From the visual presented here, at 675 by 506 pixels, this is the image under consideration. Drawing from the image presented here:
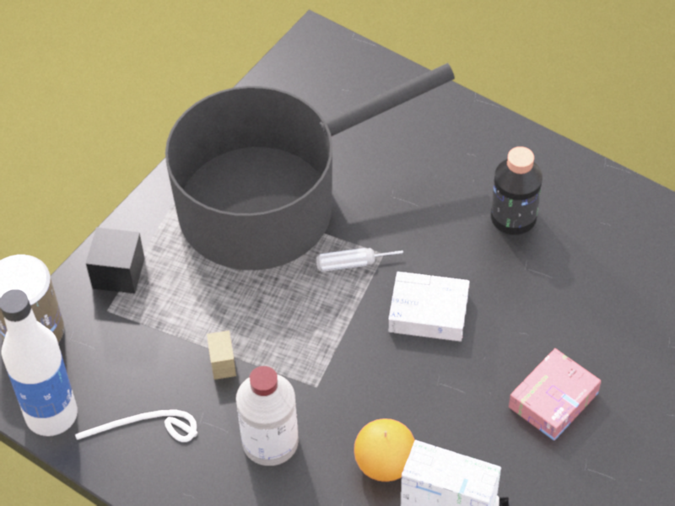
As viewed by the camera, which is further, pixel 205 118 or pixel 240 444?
pixel 205 118

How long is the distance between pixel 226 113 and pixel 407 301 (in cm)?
33.9

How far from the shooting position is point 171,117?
3070mm

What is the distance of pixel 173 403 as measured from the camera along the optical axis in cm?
180.4

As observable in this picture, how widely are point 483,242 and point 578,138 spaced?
114.7 cm

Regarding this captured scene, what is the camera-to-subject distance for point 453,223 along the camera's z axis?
194.7 centimetres

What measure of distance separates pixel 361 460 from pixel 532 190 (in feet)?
1.31

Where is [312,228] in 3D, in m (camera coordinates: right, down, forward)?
(-0.030, -0.030, 1.896)

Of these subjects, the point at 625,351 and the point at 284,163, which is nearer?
the point at 625,351

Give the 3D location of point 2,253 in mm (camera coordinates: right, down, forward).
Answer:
(-617, 1, 2886)

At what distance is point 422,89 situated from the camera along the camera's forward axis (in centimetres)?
190.2

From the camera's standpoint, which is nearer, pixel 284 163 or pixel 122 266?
pixel 122 266

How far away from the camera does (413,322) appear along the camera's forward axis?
1829 mm

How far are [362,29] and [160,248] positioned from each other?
1371 millimetres

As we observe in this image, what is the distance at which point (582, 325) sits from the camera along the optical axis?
1.85 m

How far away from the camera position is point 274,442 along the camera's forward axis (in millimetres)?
1713

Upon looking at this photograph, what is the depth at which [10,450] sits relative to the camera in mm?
2647

